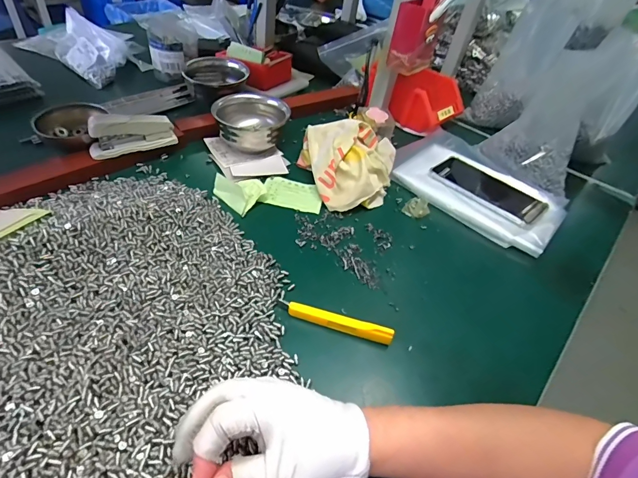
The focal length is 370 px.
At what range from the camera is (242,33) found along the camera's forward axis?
83.9 centimetres

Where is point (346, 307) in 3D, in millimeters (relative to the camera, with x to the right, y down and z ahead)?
(31, 79, 431)

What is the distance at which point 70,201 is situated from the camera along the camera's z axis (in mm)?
470

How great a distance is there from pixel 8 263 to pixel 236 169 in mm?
315

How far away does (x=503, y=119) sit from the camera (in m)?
0.745

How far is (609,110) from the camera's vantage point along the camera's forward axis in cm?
61.6

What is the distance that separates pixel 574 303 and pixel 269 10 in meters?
0.764

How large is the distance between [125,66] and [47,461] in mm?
761

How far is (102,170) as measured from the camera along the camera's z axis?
544mm

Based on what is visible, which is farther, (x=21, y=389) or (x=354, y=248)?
(x=354, y=248)

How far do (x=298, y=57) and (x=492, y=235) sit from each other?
673mm

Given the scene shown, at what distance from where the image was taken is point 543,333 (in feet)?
1.522

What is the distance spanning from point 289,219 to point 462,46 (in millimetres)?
619

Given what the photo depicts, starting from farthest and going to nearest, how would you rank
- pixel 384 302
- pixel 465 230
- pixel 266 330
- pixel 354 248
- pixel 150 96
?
pixel 150 96
pixel 465 230
pixel 354 248
pixel 384 302
pixel 266 330

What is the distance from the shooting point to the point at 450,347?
404mm

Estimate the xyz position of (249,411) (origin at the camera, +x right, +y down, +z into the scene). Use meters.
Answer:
(-0.046, 0.114, 0.243)

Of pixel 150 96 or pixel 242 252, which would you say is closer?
pixel 242 252

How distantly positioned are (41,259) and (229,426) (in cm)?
30.6

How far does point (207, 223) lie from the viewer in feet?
1.573

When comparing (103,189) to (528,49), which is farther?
(528,49)

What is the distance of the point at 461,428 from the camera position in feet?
0.933

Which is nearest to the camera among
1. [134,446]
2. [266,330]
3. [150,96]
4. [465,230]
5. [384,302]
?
[134,446]

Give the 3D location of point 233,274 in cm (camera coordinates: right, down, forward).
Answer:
(-10.2, 4.2, 43.3)
